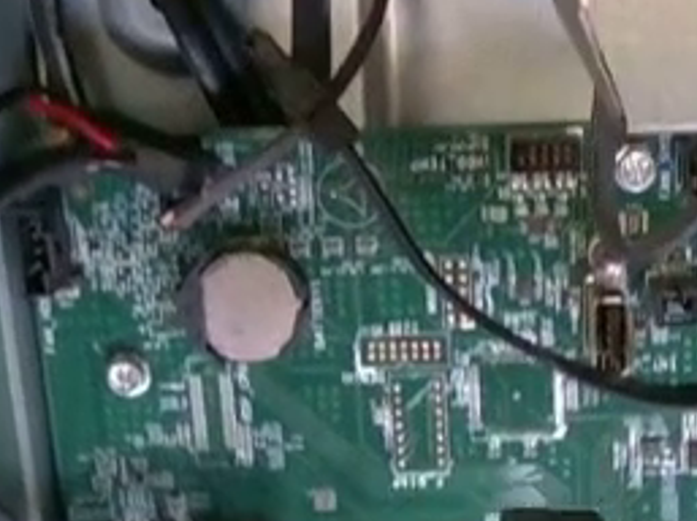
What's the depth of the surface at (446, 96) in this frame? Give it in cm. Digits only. 20.0
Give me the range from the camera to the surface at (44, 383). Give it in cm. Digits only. 21.0
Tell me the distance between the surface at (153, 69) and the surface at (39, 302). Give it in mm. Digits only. 49
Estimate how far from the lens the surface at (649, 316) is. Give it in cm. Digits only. 19.1
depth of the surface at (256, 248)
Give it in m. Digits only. 0.194
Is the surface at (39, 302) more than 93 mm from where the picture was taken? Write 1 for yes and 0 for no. 1
